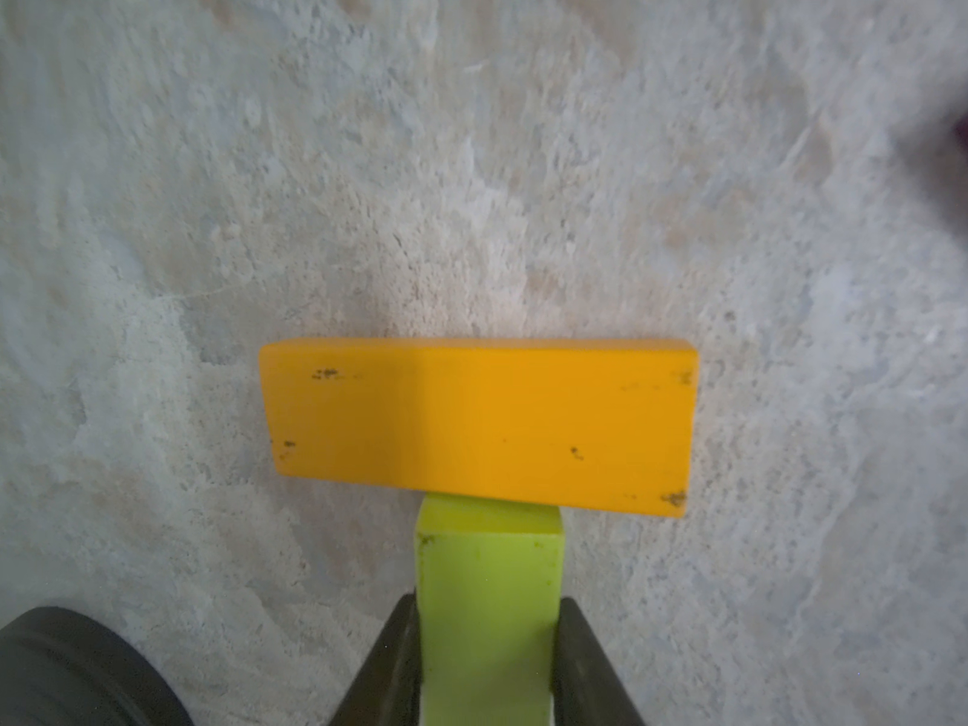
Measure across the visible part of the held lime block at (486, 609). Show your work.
True span: about 2.7 cm
Opposite edges: (416, 609), (559, 609)
Span in the image = 559 - 416 = 143 px
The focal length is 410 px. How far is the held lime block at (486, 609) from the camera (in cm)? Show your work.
Depth = focal length * true span / span in the image = 410 * 2.7 / 143 = 7.7 cm
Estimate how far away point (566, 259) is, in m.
0.082
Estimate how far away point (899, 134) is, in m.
0.065
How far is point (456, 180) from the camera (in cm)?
8.3
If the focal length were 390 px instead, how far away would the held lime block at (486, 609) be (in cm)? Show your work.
Depth = focal length * true span / span in the image = 390 * 2.7 / 143 = 7.4 cm
